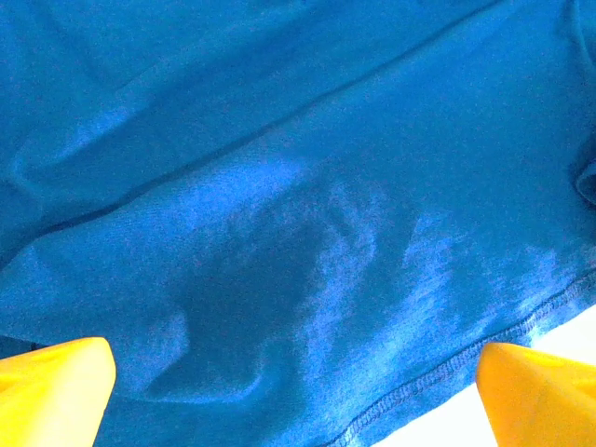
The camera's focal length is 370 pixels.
Was the camera aimed too far left to have the stitched hem near (580, 286) centred?
Yes
Which sideways direction, right or left, would bring the gripper nearer to the stitched hem near (580, 286) as the camera sees it?
Right
